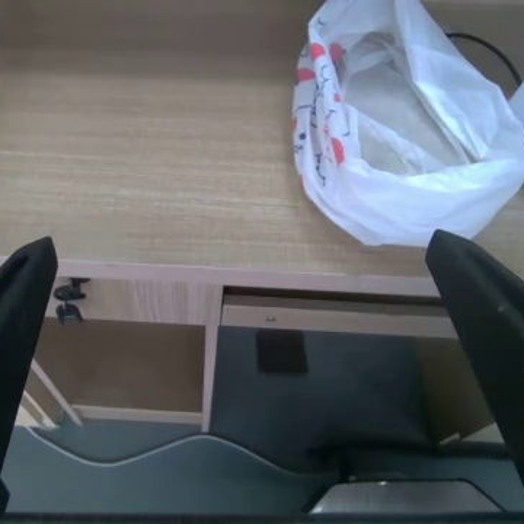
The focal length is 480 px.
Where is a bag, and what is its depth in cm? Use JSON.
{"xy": [402, 124], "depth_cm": 50.7}
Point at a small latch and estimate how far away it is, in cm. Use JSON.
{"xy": [69, 297], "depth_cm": 45.7}
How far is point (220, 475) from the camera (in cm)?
95.9
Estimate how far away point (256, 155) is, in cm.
48.5
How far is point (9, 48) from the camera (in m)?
0.572
